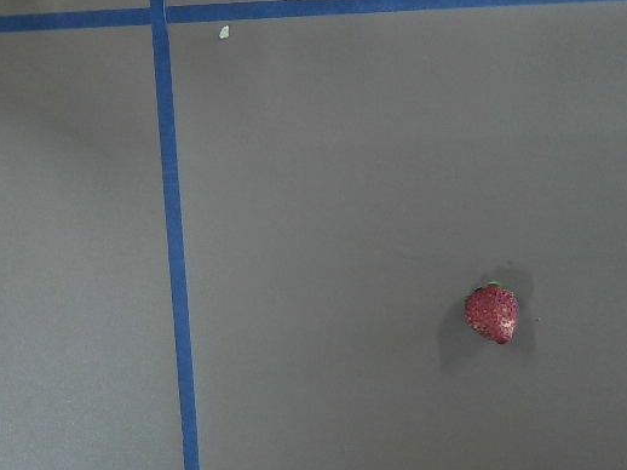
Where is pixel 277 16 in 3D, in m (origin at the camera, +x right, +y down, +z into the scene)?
(-0.021, -0.129, 0.329)

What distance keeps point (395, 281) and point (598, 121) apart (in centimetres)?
15.4

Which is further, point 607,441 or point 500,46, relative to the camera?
point 607,441

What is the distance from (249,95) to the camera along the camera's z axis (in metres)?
0.34

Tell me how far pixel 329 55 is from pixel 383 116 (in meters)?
0.05

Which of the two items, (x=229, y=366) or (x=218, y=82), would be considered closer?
(x=218, y=82)

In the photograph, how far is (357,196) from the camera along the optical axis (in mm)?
344

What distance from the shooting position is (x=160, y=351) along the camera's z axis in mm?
359

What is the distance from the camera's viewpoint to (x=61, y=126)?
13.36 inches

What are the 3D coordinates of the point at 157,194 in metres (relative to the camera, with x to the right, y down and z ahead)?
(-0.096, -0.025, 0.345)

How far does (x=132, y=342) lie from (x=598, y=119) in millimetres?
317

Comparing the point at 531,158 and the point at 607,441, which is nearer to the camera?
the point at 531,158

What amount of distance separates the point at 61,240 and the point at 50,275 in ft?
0.08

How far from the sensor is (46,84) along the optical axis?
13.22 inches

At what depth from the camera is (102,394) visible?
0.36 m

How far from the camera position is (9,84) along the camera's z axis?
33.6cm

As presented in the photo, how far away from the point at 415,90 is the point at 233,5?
11.9 centimetres

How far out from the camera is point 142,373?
36.1 centimetres

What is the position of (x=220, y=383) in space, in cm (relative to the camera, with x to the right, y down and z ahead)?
(-5.9, 9.5, 36.1)

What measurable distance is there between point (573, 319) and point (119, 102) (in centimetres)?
30.9

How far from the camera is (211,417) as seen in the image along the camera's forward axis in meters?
0.36
